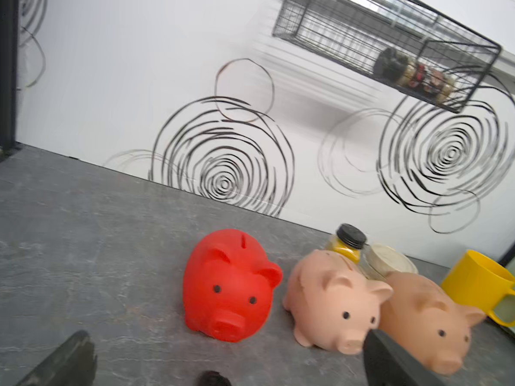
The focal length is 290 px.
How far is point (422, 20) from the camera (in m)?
0.494
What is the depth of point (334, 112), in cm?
59.8
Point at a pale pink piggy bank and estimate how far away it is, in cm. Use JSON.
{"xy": [332, 301], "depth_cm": 32.6}
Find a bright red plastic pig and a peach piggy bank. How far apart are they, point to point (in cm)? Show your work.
Bright red plastic pig: at (231, 278), depth: about 28.8 cm
Peach piggy bank: at (424, 319), depth: about 35.5 cm
Difference across the image: about 24.8 cm
Depth difference = 35.5 - 28.8 = 6.7 cm
Total distance = sqrt(difference across the image^2 + depth difference^2) = sqrt(24.8^2 + 6.7^2) = 25.7 cm
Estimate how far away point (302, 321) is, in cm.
35.0
